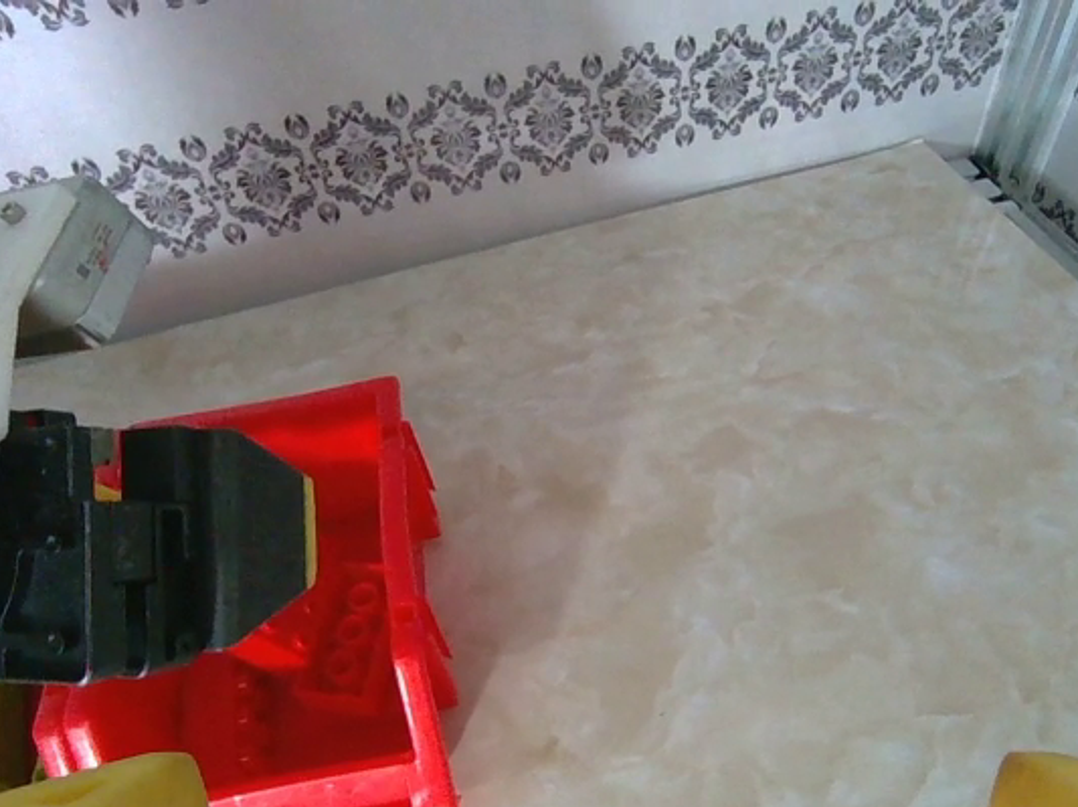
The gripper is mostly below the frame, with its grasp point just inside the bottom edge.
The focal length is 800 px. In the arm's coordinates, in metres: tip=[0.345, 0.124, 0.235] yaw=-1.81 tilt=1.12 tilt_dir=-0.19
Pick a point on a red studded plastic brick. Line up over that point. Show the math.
Red studded plastic brick: pixel (308, 727)
Going straight down, the gripper lands: below the picture
Error right in the picture: about -0.143 m
Error up in the picture: about 0.100 m
Picture right, in the arm's axes = (cos(yaw), sin(yaw)) = (cos(-1.81), sin(-1.81)) = (-0.237, -0.972)
Picture up, in the arm's axes = (-sin(yaw), cos(yaw)) = (0.972, -0.237)
Move = error right * picture right + error up * picture up = -0.143 * (-0.237, -0.972) + 0.100 * (0.972, -0.237) = (0.131, 0.115) m
Goal = tip + move = (0.345, 0.124) + (0.131, 0.115) = (0.476, 0.239) m
Length of the move = sqrt(0.131^2 + 0.115^2) = 0.174 m
Lined up to begin with (within 0.02 m)? 0.174 >= 0.02, so no
